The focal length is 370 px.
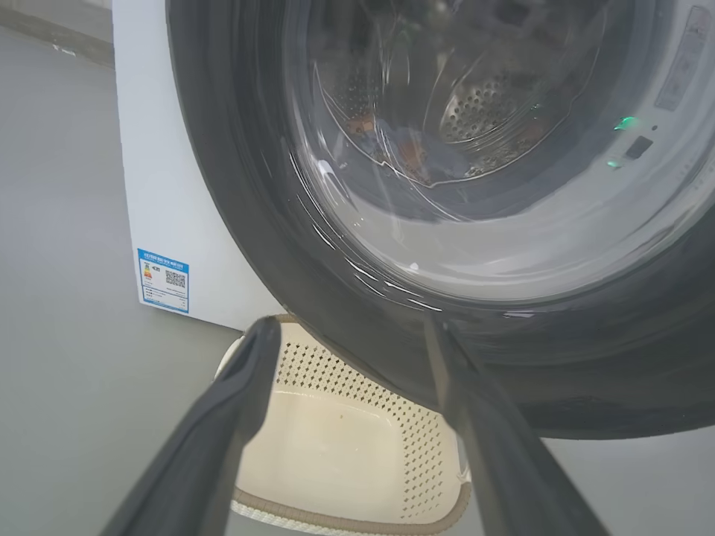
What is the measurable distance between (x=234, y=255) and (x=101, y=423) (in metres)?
0.245

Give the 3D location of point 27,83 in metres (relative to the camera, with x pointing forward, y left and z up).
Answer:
(0.812, 0.772, 0.433)

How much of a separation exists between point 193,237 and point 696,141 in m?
0.525

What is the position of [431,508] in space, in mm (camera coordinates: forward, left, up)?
(409, -84, -272)

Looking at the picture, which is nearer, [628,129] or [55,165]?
[628,129]

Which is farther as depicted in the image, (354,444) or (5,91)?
(5,91)

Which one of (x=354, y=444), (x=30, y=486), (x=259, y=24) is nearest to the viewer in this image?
(x=259, y=24)

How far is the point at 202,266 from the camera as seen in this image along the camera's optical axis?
45.7 centimetres

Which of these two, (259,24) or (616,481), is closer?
(259,24)

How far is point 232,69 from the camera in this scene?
0.283 m

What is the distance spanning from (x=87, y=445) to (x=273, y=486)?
21.2cm

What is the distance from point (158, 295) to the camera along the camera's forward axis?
0.502 m

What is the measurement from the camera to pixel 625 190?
14.31 inches

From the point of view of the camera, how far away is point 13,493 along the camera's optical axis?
34.8cm

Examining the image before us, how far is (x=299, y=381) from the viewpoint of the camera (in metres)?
0.518

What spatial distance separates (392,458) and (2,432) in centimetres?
45.4

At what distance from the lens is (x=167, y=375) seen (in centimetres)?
48.0

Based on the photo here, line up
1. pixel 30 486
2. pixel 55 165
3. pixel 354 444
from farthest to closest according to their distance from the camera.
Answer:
pixel 55 165 → pixel 354 444 → pixel 30 486

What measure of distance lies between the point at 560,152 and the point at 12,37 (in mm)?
1346

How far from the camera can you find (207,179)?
13.21 inches

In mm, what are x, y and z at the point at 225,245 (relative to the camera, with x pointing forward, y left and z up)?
(430, 155, 26)

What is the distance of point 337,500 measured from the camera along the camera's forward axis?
444 mm

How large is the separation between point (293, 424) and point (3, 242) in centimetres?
51.5
